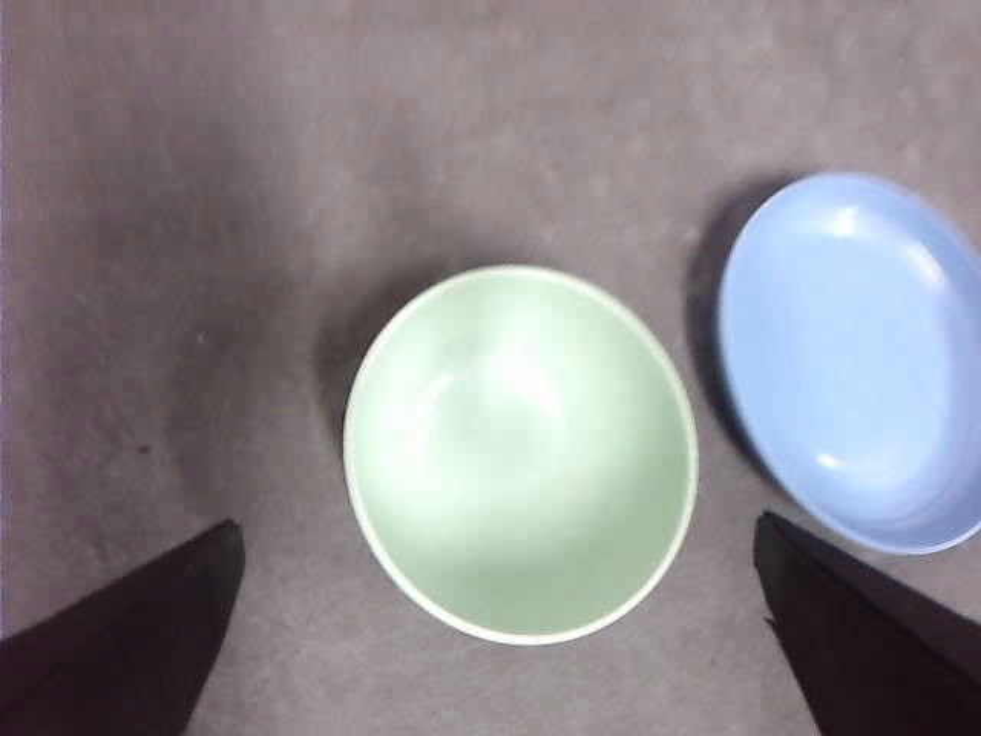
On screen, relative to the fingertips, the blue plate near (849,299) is higher.
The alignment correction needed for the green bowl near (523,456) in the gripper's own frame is 0.8 cm right and 7.1 cm down.
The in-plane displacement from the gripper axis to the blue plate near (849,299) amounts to 18.9 cm right and 2.8 cm down.
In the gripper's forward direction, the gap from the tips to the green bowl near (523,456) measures 16.5 cm.
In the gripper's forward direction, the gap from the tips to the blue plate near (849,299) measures 26.7 cm.
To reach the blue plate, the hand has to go right.
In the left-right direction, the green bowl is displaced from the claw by 0.8 cm right.
